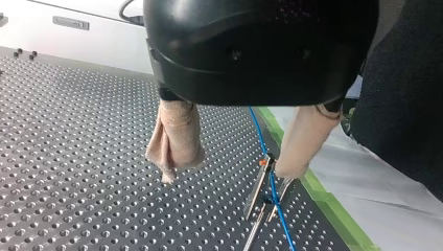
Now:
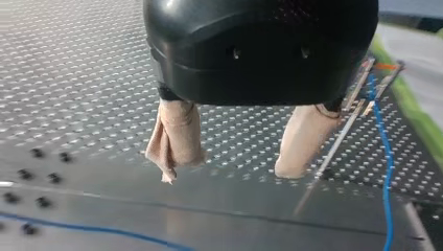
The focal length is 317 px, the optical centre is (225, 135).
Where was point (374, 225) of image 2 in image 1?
out of view
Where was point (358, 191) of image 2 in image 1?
out of view
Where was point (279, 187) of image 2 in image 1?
out of view
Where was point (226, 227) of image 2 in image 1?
out of view
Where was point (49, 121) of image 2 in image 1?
out of view
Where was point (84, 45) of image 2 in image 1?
out of view
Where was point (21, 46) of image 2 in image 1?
out of view
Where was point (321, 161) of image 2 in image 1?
out of view
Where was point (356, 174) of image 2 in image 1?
out of view
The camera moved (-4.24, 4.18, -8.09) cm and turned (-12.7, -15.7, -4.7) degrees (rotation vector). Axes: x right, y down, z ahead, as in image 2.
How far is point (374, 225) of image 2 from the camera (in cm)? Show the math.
Match in image 1: out of view, so can't triangulate
Depth by eye ≈ 36.7 cm
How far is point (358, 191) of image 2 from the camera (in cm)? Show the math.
Match in image 1: out of view, so can't triangulate
Depth by eye ≈ 40.0 cm
